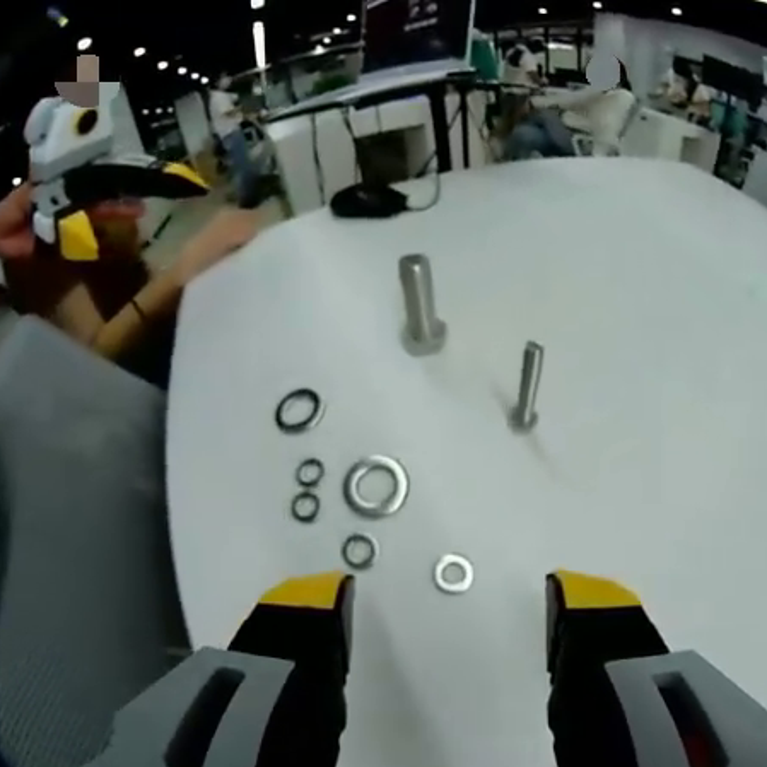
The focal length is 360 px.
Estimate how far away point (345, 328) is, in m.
0.27
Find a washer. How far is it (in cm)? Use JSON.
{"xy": [390, 504], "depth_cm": 18.5}
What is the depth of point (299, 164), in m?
1.54
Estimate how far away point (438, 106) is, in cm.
57.4
